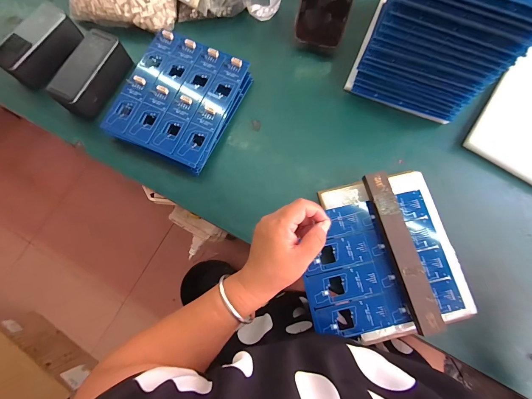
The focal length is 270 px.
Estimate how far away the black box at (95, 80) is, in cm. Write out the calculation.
Edges: (117, 38), (66, 108)
Actual size ≈ 14.3 cm
Apparent size = √((117 - 66)² + (108 - 38)²) = 87 px
Depth = focal length × actual size / apparent size = 270 × 14.3 / 87 = 44.4 cm
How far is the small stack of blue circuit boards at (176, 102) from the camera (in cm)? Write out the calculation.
Edges: (208, 46), (149, 150)
Actual size ≈ 19.2 cm
Apparent size = √((208 - 149)² + (150 - 46)²) = 120 px
Depth = focal length × actual size / apparent size = 270 × 19.2 / 120 = 43.2 cm
